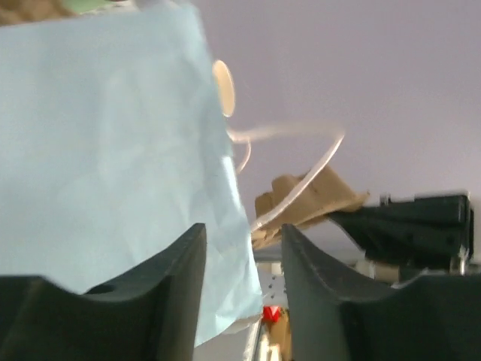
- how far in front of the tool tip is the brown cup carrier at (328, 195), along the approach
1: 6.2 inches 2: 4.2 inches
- 2
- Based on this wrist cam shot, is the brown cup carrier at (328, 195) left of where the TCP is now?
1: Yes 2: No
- 2
